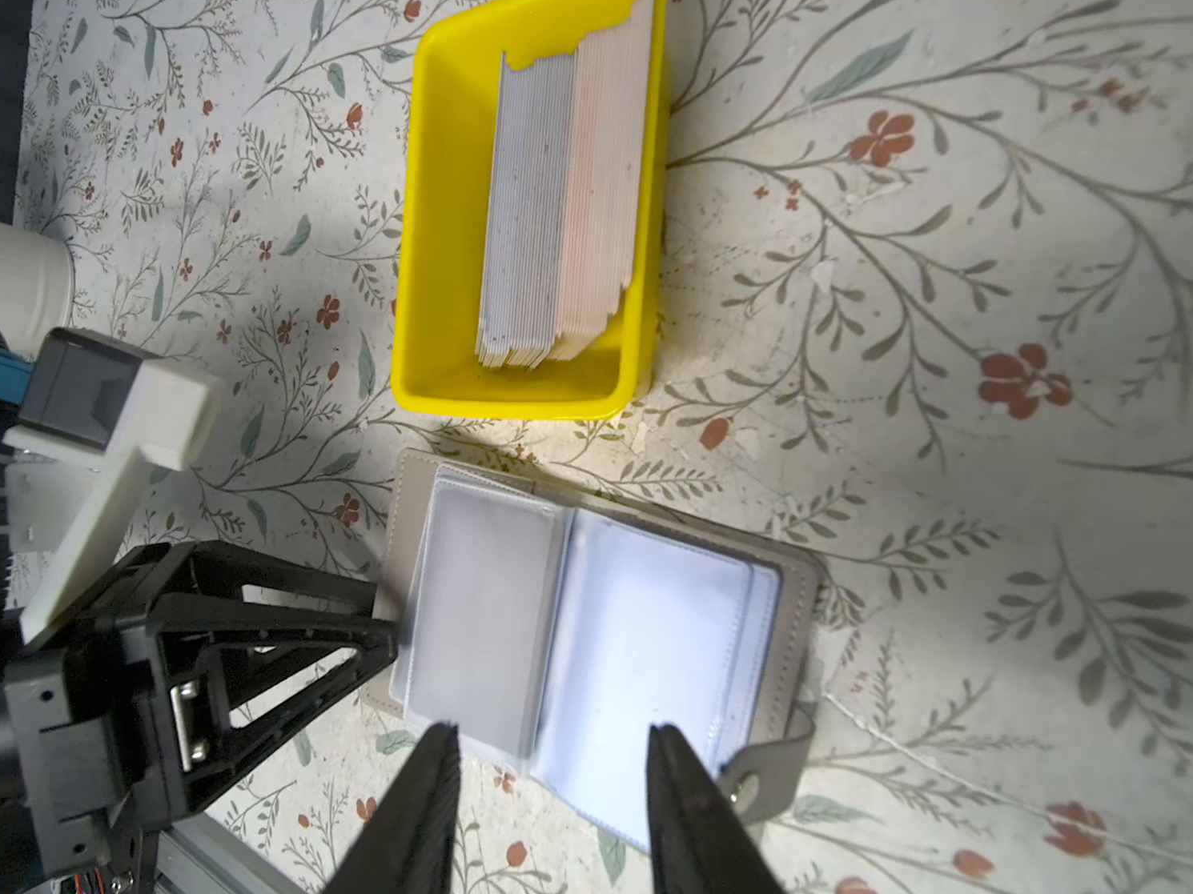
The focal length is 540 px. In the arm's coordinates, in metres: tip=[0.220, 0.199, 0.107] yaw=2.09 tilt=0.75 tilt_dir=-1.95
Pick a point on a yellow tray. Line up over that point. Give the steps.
Yellow tray: at (536, 23)
Going straight down, the gripper lands at: (692, 639)
Error right in the image ≈ -0.039 m
Error up in the image ≈ 0.193 m
Image right, in the arm's axes = (cos(yaw), sin(yaw)) = (cos(2.09), sin(2.09)) = (-0.496, 0.868)
Image up, in the arm's axes = (-sin(yaw), cos(yaw)) = (-0.868, -0.496)
Move = error right · image right + error up · image up = -0.039 · (-0.496, 0.868) + 0.193 · (-0.868, -0.496) = (-0.148, -0.130) m
Goal = tip + move = (0.220, 0.199) + (-0.148, -0.130) = (0.072, 0.069) m
Length of the move = √((-0.148)² + (-0.130)²) = 0.197 m
Lined up before the move (within 0.02 m)? 0.197 ≥ 0.02, so no
